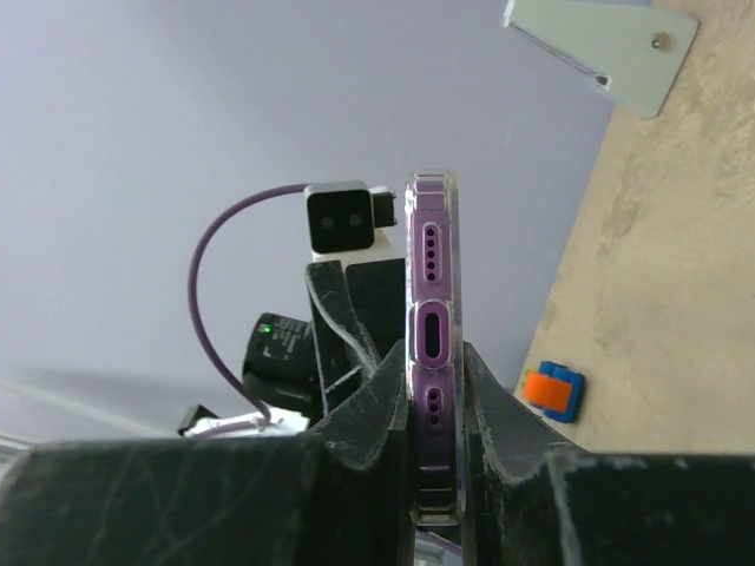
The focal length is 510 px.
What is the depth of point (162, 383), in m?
0.914
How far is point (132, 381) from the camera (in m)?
0.917
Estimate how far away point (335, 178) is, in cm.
79.1
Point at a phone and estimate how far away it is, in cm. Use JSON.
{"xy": [434, 344], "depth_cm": 11.2}
